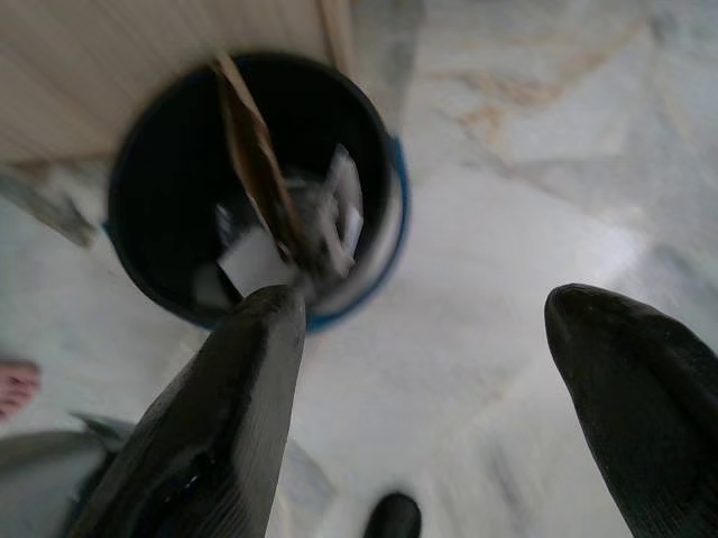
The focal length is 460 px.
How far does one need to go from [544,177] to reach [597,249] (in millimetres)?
136

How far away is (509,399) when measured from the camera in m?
0.644

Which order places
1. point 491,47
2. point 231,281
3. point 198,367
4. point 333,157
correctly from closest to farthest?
point 198,367
point 333,157
point 231,281
point 491,47

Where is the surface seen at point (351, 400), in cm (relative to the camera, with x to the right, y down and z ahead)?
(-0.4, 19.9, 66.4)

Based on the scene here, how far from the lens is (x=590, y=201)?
27.48 inches

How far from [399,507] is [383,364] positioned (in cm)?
18.9

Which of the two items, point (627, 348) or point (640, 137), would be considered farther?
point (640, 137)

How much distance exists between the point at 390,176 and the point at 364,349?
12.49 inches

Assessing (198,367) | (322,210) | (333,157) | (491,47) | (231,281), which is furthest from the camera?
(491,47)

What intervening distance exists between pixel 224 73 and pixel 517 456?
0.605 m

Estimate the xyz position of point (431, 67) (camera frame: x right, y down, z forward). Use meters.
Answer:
(0.136, -0.346, 0.803)

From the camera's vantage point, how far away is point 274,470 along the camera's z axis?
0.259 feet

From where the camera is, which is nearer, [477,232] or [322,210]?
[322,210]

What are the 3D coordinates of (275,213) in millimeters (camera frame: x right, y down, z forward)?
(-90, -58, 524)

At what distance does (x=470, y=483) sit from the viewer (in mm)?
623

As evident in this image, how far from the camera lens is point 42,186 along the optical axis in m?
0.845

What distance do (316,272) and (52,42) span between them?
36.3 centimetres

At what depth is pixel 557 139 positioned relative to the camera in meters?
0.733

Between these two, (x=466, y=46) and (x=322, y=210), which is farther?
(x=466, y=46)

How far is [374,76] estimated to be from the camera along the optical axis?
80.8cm

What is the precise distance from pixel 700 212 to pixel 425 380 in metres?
0.483

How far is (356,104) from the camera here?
0.464 meters

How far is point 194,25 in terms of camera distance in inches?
18.21
